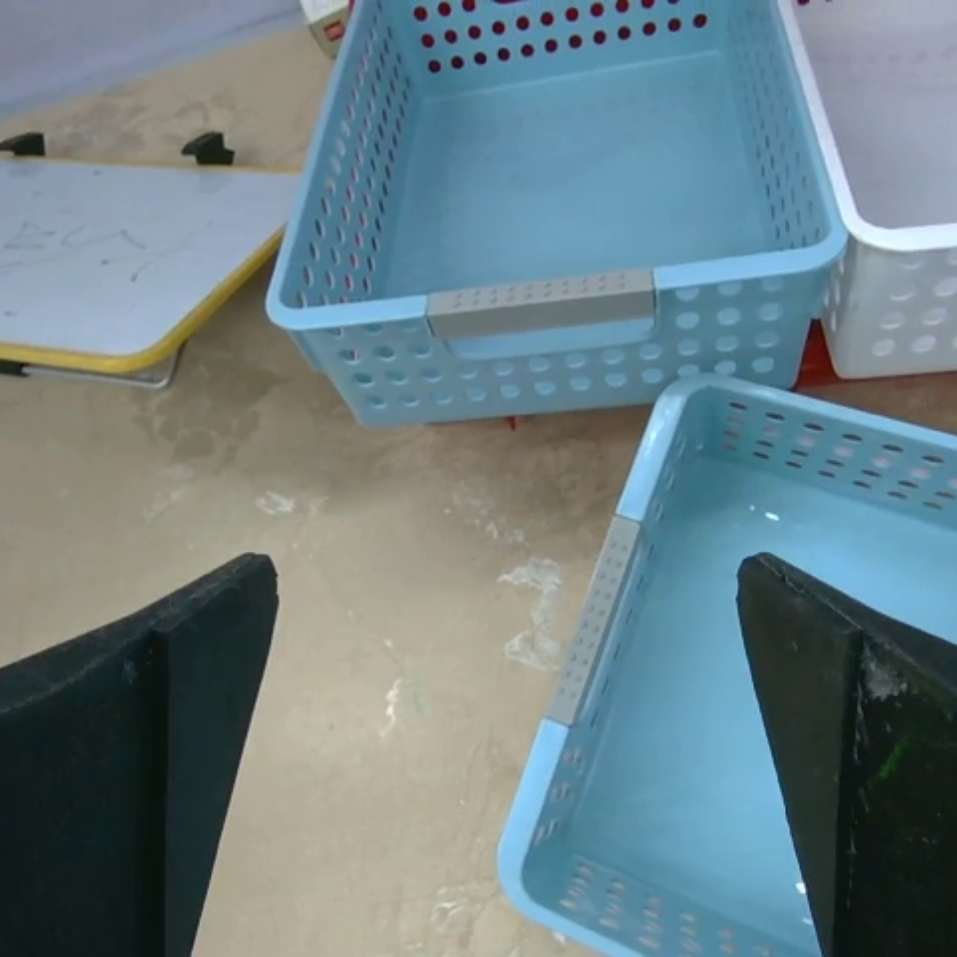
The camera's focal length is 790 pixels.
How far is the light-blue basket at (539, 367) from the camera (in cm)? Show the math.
Actual size ~ 21.2 cm
Edge pixels: (296, 213), (840, 213)
Size in the image = 840 - 296 = 544 px
Depth = focal length * actual size / size in the image = 790 * 21.2 / 544 = 30.8 cm
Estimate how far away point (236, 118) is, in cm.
53.8
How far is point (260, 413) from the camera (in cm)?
47.6
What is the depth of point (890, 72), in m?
0.436
